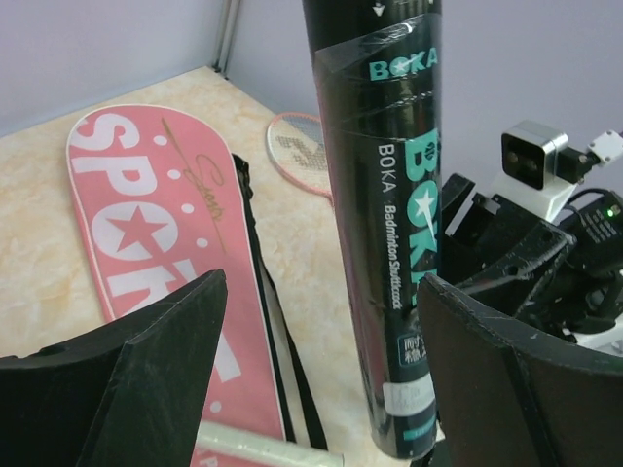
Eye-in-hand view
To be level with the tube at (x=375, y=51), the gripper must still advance 0.089 m.
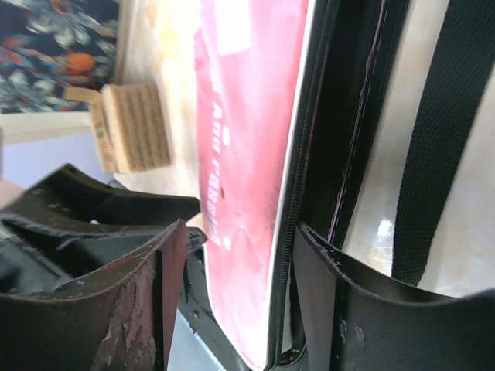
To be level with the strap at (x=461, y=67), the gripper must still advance 0.019 m.
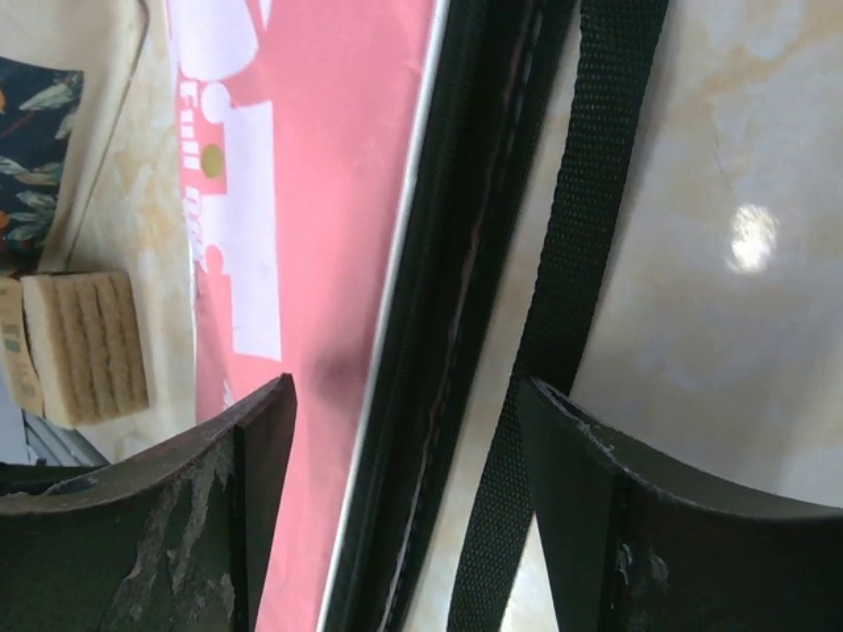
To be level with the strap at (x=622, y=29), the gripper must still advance 0.047 m.
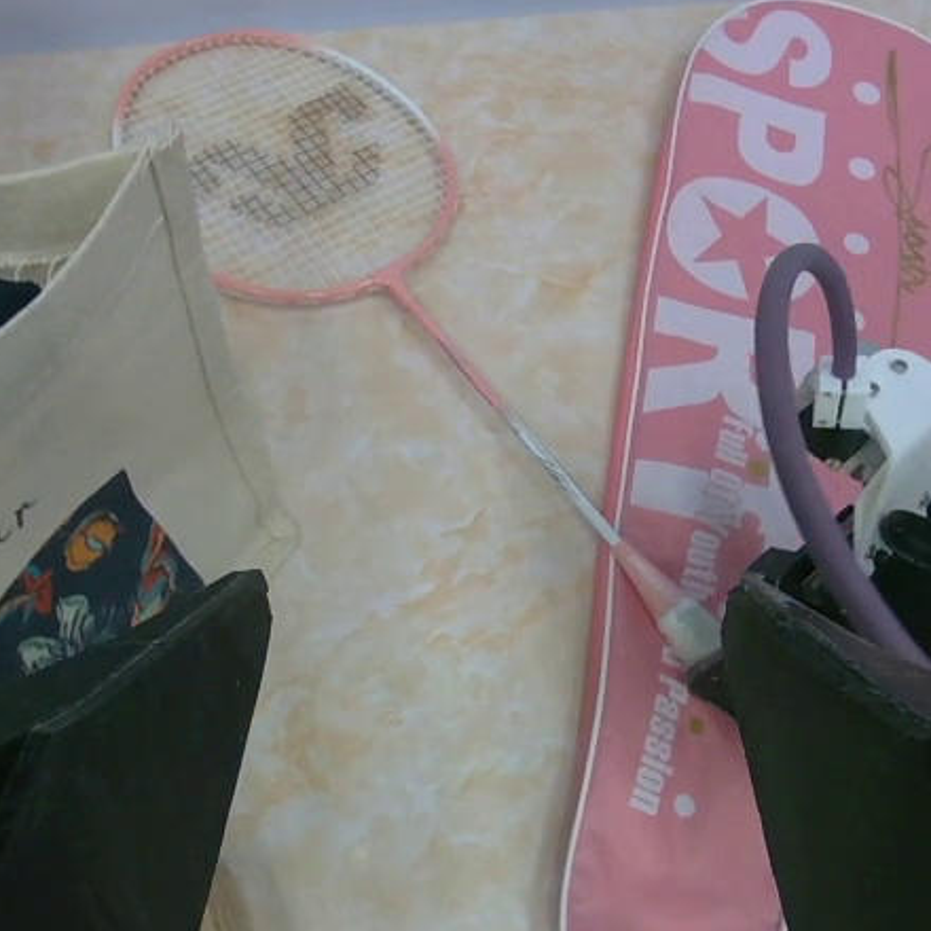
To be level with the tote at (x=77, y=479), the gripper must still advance 0.082 m.
